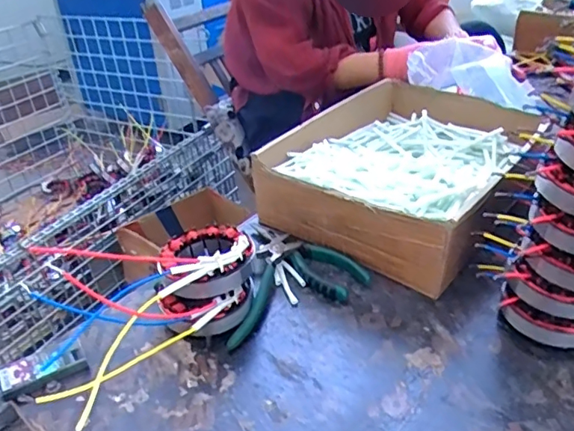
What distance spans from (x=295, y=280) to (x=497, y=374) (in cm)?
20.5

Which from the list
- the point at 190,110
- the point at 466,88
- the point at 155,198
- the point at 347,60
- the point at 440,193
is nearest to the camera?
the point at 440,193

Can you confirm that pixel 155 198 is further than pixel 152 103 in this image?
No

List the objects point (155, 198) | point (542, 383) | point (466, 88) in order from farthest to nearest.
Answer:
point (155, 198), point (466, 88), point (542, 383)

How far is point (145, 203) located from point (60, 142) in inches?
29.03

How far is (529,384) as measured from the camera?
426 millimetres

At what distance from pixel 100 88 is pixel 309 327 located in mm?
1304

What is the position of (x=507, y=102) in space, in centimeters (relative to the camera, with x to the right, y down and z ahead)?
(28.9, -14.8, 69.2)

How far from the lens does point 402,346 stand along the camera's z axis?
0.47 m

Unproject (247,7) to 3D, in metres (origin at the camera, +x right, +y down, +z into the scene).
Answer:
(-0.074, -0.386, 0.984)

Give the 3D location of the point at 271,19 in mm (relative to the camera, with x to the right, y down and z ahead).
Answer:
(-28, -362, 981)

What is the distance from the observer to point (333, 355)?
0.46 m

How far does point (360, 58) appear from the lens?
0.96 m

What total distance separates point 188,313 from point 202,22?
97.9cm

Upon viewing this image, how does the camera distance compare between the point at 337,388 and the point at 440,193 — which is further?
the point at 440,193

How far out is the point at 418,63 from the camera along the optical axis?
2.477 ft

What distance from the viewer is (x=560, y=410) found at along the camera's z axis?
0.41 metres

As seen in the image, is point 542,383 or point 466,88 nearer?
point 542,383

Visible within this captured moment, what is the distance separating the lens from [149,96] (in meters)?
1.48

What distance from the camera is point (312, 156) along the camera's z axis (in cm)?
62.6

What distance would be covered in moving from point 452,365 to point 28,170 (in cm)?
180.1

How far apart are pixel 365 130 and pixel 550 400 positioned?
414 millimetres

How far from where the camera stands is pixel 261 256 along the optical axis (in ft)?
1.80
